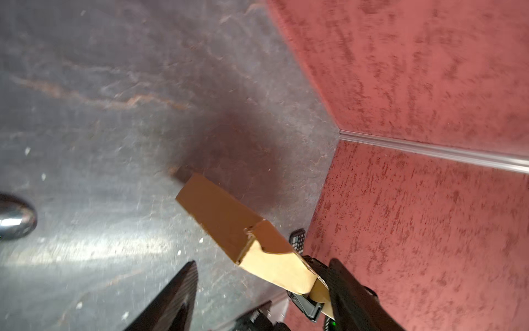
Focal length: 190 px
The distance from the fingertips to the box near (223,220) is 5.5 in.
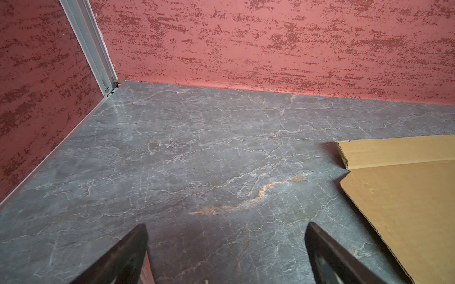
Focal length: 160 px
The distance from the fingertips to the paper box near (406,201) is 11.3 in.
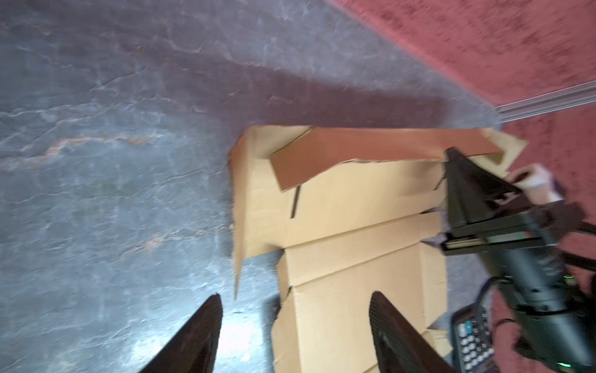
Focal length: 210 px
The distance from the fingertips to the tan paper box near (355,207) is 8.4 in.
